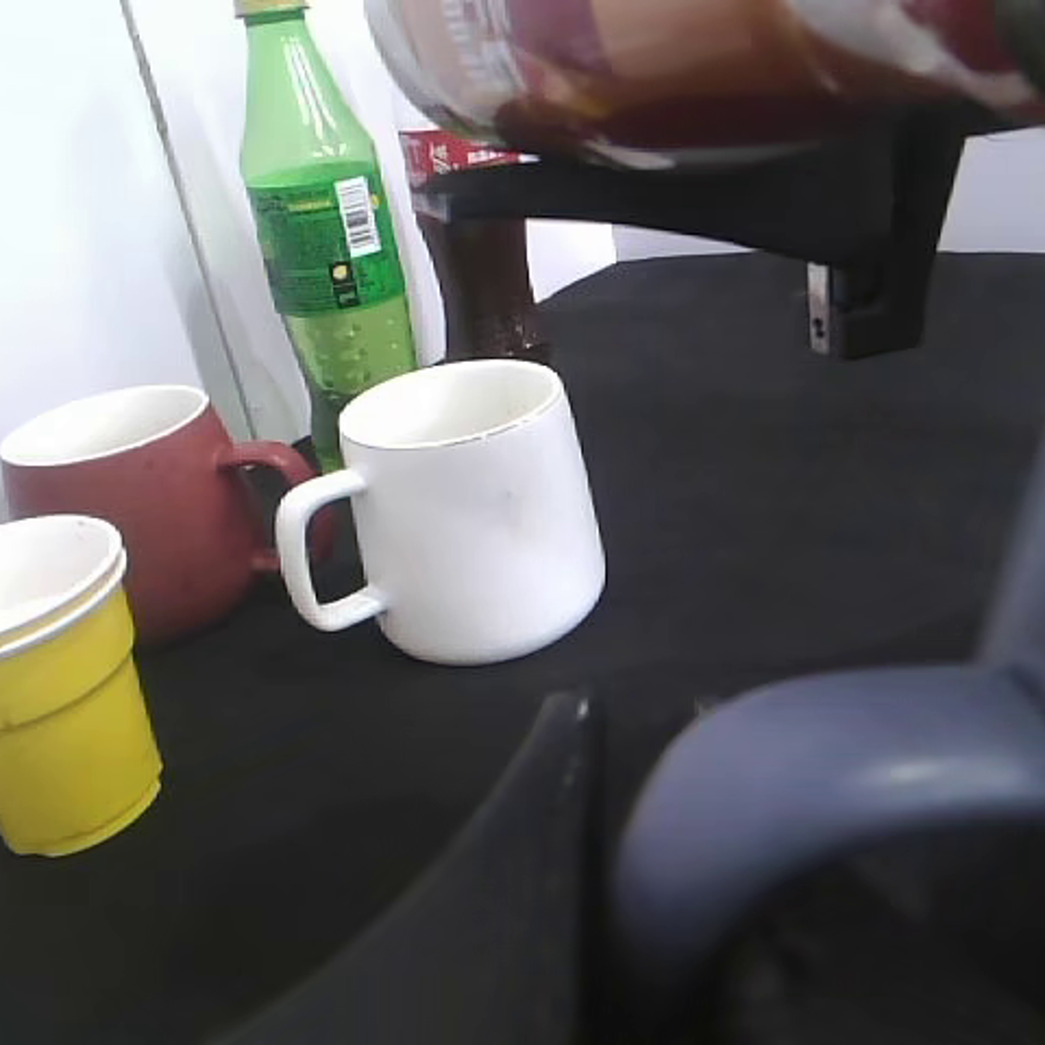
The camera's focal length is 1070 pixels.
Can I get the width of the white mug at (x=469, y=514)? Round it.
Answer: 11 cm
